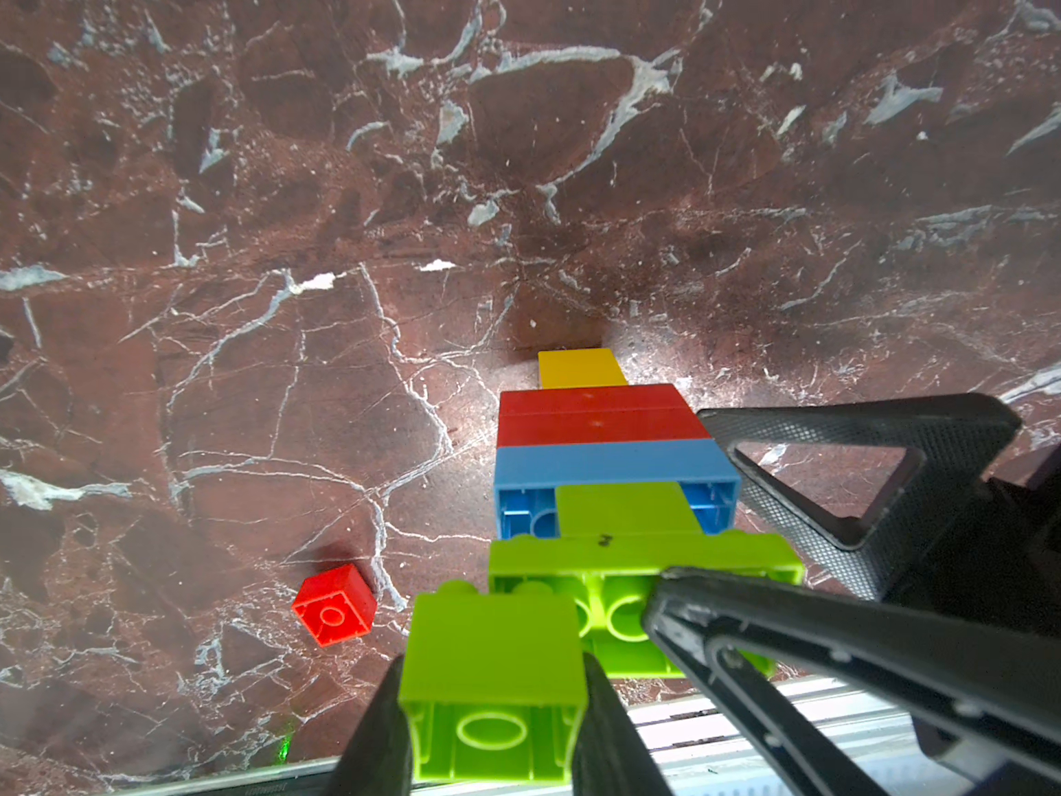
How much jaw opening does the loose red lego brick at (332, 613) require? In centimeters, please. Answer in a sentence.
Width-wise, the loose red lego brick at (332, 613) comes in at 4.0 centimeters.
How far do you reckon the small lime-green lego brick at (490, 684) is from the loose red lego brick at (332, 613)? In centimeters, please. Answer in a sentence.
The small lime-green lego brick at (490, 684) and the loose red lego brick at (332, 613) sit about 20.9 centimeters from each other.
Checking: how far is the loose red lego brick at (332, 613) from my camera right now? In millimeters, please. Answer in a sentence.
The loose red lego brick at (332, 613) has a depth from the camera of 256 millimeters.
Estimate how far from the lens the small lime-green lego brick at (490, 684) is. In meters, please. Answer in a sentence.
The camera sees the small lime-green lego brick at (490, 684) at a depth of 0.078 meters.
